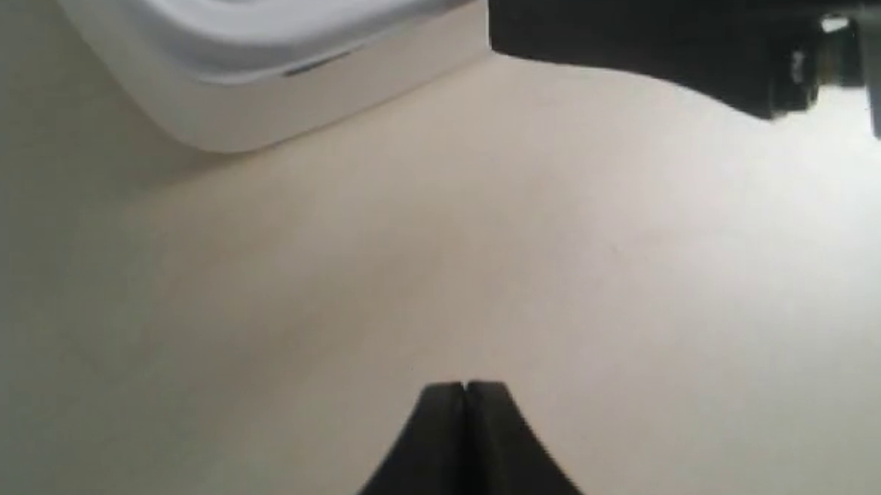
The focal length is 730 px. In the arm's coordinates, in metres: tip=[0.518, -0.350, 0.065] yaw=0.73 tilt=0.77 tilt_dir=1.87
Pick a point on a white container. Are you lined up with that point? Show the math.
White container: pixel (236, 23)
Spot straight below the gripper: (345, 457)
Gap right in the picture ≈ -0.043 m
Gap up in the picture ≈ 0.071 m
Picture right, in the arm's axes = (cos(yaw), sin(yaw)) = (cos(0.73), sin(0.73)) = (0.745, 0.667)
Picture up, in the arm's axes = (-sin(yaw), cos(yaw)) = (-0.667, 0.745)
Move = gap right × picture right + gap up × picture up = -0.043 × (0.745, 0.667) + 0.071 × (-0.667, 0.745) = (-0.079, 0.024) m
Target = tip + move = (0.518, -0.350) + (-0.079, 0.024) = (0.439, -0.326) m
Distance to move = √((-0.079)² + 0.024²) = 0.083 m
Lined up (within 0.02 m)? 0.083 ≥ 0.02, so no
